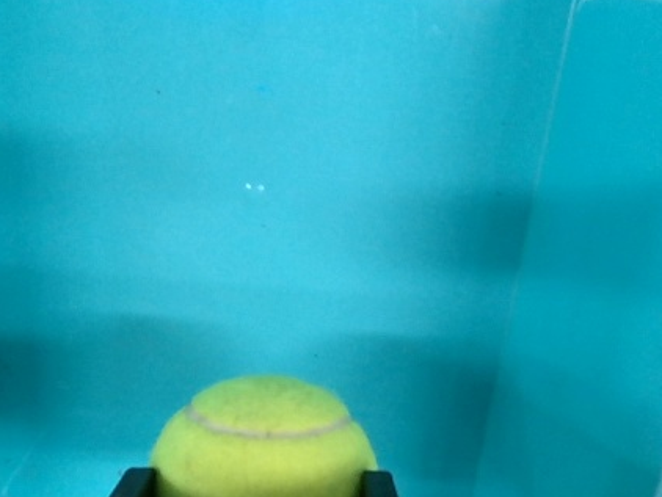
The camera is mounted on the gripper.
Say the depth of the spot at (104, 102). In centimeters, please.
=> Roughly 21.7 centimeters from the viewpoint.
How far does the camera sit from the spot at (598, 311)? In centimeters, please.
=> 19.3 centimeters or so.
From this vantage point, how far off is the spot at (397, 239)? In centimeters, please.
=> Maybe 24.1 centimeters.
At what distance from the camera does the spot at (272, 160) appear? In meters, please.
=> It's roughly 0.228 meters from the lens.
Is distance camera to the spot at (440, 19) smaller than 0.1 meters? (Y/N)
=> N
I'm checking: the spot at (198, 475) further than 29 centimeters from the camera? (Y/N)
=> N
